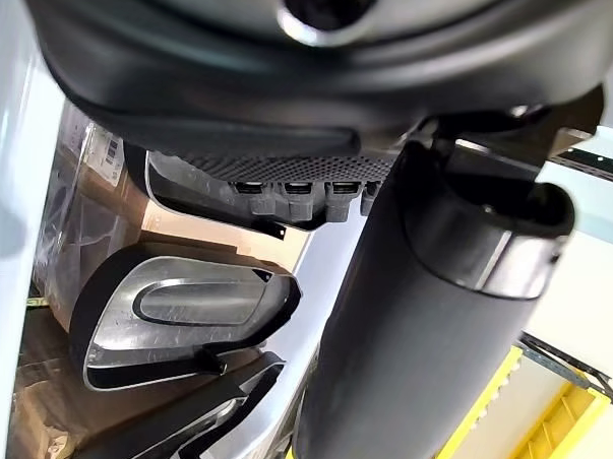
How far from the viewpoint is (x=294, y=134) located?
0.06 m

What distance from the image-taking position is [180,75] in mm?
47

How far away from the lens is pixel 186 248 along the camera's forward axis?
0.945 feet

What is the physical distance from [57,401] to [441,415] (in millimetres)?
352

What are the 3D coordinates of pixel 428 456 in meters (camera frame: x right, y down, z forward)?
(0.031, 0.059, 0.075)

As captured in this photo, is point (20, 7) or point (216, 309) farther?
point (216, 309)

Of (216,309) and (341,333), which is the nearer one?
(341,333)

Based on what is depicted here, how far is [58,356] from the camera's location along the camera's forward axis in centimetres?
31.9

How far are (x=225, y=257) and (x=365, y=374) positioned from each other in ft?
0.87

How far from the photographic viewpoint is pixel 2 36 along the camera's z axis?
0.11m

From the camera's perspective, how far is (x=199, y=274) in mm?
298

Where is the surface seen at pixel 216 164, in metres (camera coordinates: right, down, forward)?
(-0.025, -0.018, 0.088)

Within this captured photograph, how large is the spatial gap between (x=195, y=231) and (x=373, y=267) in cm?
25.2

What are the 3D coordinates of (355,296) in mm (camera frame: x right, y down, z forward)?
(11, 15, 69)

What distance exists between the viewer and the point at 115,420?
0.939ft

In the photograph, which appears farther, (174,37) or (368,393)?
(368,393)

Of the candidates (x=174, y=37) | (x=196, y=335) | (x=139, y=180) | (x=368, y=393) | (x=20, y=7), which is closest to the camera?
(x=174, y=37)

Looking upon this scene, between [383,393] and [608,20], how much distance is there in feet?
0.24

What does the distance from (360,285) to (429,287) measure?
0.052 ft

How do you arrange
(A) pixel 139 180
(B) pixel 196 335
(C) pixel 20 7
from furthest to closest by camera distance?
(B) pixel 196 335 → (A) pixel 139 180 → (C) pixel 20 7

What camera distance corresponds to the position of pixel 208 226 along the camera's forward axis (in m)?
0.29

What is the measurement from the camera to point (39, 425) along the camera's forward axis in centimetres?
26.8

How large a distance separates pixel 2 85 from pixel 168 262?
0.18 meters
